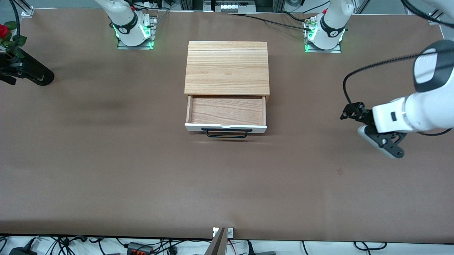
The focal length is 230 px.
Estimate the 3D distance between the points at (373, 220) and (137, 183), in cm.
103.3
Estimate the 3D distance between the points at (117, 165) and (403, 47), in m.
1.60
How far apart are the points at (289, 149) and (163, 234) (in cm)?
66.5
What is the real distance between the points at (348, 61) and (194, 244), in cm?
118.4
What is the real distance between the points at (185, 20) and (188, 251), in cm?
118.6
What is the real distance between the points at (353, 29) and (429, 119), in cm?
104.4
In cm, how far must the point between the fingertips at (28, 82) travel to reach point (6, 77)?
4.8
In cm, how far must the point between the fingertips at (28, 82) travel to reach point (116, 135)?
46.0
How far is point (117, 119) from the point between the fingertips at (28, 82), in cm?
46.2
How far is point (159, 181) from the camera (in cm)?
103.5
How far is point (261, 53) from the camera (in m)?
1.00
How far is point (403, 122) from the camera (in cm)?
51.7
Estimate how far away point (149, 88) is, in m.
1.19
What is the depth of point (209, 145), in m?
1.09
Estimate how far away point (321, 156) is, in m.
1.07
